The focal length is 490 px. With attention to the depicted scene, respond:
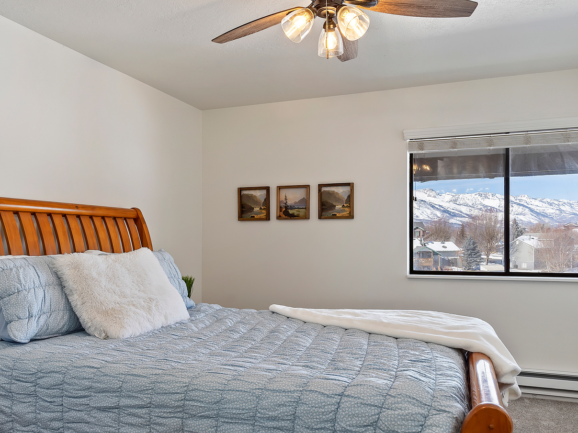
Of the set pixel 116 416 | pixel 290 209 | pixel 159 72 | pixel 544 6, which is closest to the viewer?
pixel 116 416

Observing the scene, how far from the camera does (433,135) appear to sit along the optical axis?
13.4 feet

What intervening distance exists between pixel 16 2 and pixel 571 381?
439 centimetres

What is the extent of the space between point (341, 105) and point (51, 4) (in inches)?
98.5

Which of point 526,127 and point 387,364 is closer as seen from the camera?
point 387,364

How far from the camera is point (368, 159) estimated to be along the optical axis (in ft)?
14.2

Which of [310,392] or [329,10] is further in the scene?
[329,10]

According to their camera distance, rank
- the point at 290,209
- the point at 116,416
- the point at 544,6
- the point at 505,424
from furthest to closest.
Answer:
the point at 290,209
the point at 544,6
the point at 116,416
the point at 505,424

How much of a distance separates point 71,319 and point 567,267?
11.8ft

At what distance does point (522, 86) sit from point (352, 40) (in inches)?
86.3

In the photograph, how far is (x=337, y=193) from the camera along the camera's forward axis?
4.39m

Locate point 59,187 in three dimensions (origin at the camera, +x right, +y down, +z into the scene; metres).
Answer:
(-1.49, -0.19, 3.12)

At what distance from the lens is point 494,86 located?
398 cm

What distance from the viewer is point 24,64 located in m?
2.90

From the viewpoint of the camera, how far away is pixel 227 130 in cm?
479

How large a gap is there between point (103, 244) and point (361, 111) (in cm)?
246

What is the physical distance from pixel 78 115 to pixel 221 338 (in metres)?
1.95

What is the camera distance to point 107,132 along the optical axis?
3.56 m

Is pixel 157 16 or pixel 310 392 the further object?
pixel 157 16

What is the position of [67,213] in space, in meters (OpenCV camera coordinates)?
(-1.39, -0.02, 3.01)

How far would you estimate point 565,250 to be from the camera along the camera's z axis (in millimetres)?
3870

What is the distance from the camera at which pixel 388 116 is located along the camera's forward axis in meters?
4.26

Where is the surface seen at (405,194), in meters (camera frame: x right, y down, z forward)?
(0.99, -0.18, 4.18)
